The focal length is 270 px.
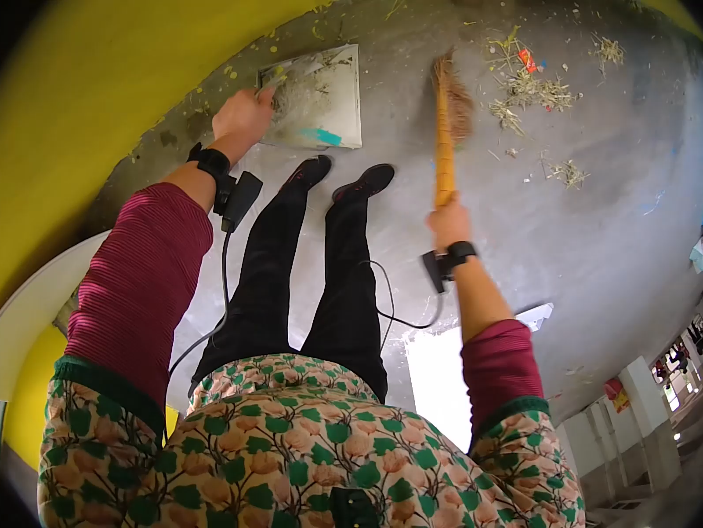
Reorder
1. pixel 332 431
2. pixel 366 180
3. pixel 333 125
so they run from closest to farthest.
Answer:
pixel 332 431
pixel 333 125
pixel 366 180

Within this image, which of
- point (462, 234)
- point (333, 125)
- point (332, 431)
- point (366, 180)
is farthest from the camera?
point (366, 180)

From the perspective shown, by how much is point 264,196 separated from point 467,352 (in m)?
0.879

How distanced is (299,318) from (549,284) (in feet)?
4.438

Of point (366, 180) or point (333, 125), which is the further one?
point (366, 180)

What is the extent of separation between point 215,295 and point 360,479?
51.77 inches

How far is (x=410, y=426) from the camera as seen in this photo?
18.7 cm

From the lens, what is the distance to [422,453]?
156mm

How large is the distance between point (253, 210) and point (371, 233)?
46.8 centimetres

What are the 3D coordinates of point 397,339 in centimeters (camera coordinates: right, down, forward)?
(25.5, 42.7, 146.7)

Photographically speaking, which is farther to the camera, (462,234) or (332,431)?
(462,234)

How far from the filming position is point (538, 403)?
193mm

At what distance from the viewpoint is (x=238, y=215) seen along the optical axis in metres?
0.282

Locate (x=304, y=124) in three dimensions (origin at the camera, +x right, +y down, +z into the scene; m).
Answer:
(-0.153, -0.441, 0.771)

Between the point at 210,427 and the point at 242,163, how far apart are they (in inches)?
34.59

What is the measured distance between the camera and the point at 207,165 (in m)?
0.241

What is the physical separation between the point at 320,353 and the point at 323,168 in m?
0.588

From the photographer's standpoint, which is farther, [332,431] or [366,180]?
[366,180]

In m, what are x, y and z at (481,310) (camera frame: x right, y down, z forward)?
(0.162, 0.058, 0.307)

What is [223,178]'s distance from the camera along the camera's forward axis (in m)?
0.260

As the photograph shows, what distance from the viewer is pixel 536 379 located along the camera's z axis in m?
0.221

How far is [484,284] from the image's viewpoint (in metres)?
0.321

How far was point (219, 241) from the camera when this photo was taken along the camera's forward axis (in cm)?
107.4
